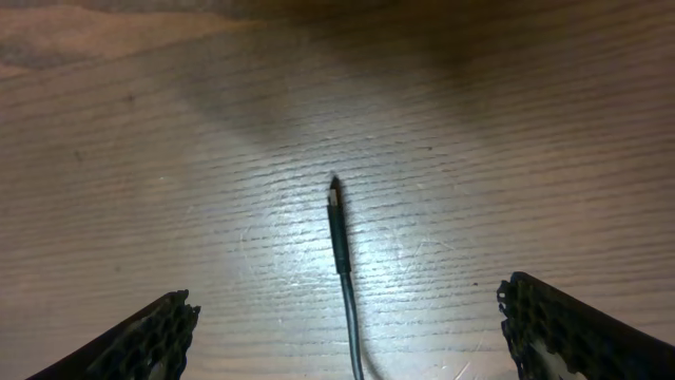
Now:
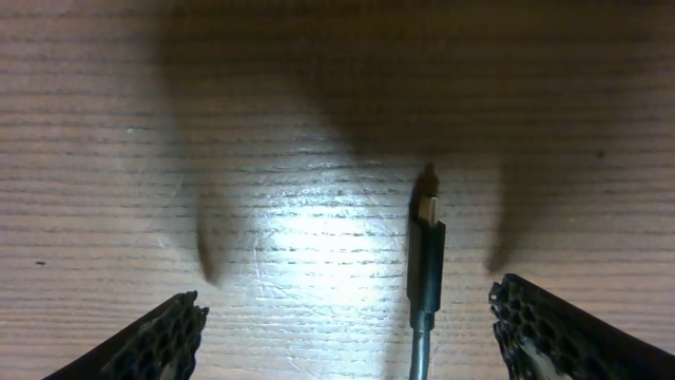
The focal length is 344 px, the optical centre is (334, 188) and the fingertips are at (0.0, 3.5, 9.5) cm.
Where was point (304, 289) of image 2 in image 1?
[295, 271]
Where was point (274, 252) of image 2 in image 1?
[265, 240]
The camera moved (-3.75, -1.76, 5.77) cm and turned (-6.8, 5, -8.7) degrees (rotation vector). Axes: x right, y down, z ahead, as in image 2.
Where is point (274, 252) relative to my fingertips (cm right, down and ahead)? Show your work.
Match in image 1: (265, 240)
Lens distortion: small
With the camera's turn undone = (265, 240) rotated by (6.8, -5, 8.7) degrees = (230, 186)
Shift in y = 186 - 252 = -66 px
Pixels from centre = 186 - 188 = -2 px
Depth = (focal length * move down - pixels from centre * move ahead) / shift = (344 * (-1.76) - (-2) * 5.77) / (-66) = (-605.44 - (-11.54)) / (-66) = -593.9 / (-66) = 9.0 cm
Right of the camera = (x - centre x) * depth / focal length = (274 - 334) * 9.0 / 344 = -1.6 cm
Down from the camera = (y - centre y) * depth / focal length = (252 - 188) * 9.0 / 344 = 1.7 cm
Offset = (right, down, depth) - fingertips = (-1.6, 1.7, 9.0) - (0.0, 3.5, 9.5) = (-1.6, -1.8, -0.5) cm
Between the fingers? no
